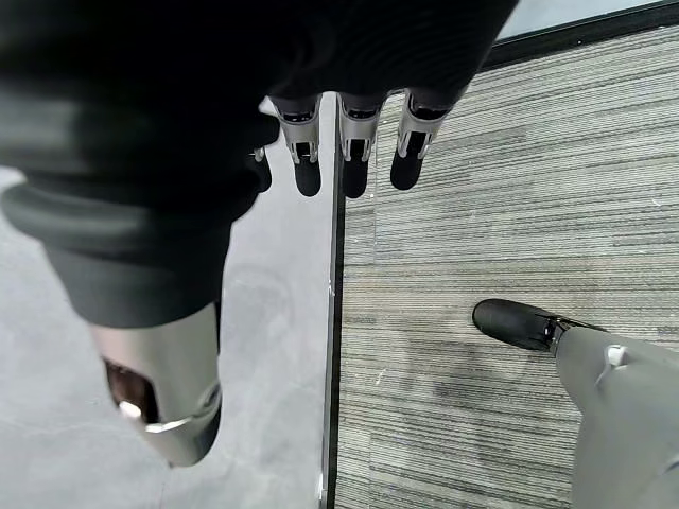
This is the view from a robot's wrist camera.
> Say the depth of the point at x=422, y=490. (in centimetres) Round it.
approximately 61 centimetres
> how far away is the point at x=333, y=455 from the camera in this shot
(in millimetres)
approximately 674 millimetres
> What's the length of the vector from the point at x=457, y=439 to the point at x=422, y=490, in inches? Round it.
approximately 5 inches
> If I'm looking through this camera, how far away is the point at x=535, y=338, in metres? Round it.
approximately 0.53 metres
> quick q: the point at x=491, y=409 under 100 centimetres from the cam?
yep
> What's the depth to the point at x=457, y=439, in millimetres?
approximately 598 millimetres
